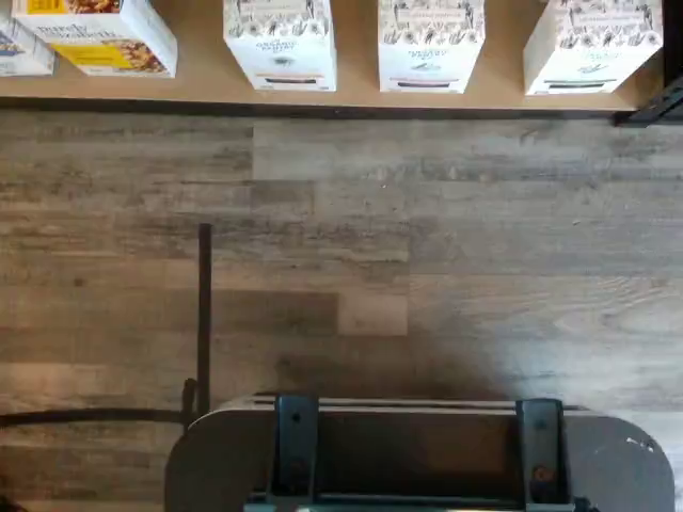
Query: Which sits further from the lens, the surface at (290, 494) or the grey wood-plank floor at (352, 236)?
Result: grey wood-plank floor at (352, 236)
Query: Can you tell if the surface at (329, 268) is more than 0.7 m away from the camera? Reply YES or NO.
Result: YES
